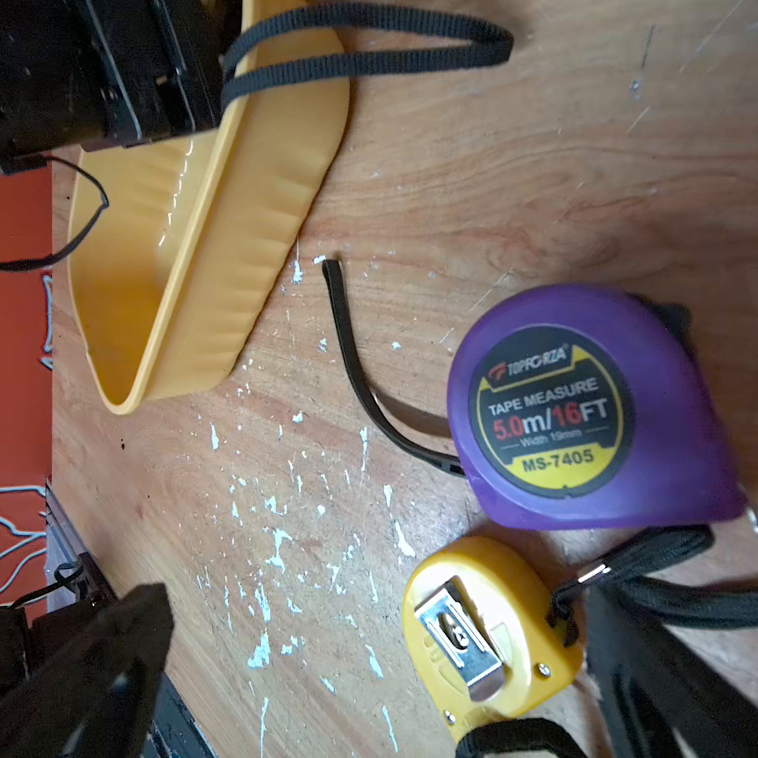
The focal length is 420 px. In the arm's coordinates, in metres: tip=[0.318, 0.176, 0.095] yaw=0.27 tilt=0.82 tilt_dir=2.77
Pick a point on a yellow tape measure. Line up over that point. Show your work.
Yellow tape measure: pixel (486, 630)
Where the gripper would land: (530, 515)
Error right in the image ≈ -0.006 m
Error up in the image ≈ -0.033 m
Image right, in the arm's axes = (cos(yaw), sin(yaw)) = (cos(0.27), sin(0.27)) = (0.964, 0.267)
Image up, in the arm's axes = (-sin(yaw), cos(yaw)) = (-0.267, 0.964)
Move = error right · image right + error up · image up = -0.006 · (0.964, 0.267) + (-0.033) · (-0.267, 0.964) = (0.003, -0.033) m
Target = tip + move = (0.318, 0.176) + (0.003, -0.033) = (0.321, 0.143) m
Distance to move = √(0.003² + (-0.033)²) = 0.033 m
Lined up to begin with (within 0.02 m)? 0.033 ≥ 0.02, so no
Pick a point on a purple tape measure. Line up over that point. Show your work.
Purple tape measure: pixel (577, 406)
Where the gripper would land: (530, 515)
Error right in the image ≈ 0.027 m
Error up in the image ≈ 0.042 m
Image right, in the arm's axes = (cos(yaw), sin(yaw)) = (cos(0.27), sin(0.27)) = (0.964, 0.267)
Image up, in the arm's axes = (-sin(yaw), cos(yaw)) = (-0.267, 0.964)
Move = error right · image right + error up · image up = 0.027 · (0.964, 0.267) + 0.042 · (-0.267, 0.964) = (0.015, 0.048) m
Target = tip + move = (0.318, 0.176) + (0.015, 0.048) = (0.333, 0.224) m
Distance to move = √(0.015² + 0.048²) = 0.050 m
Lined up to begin with (within 0.02 m)? 0.050 ≥ 0.02, so no
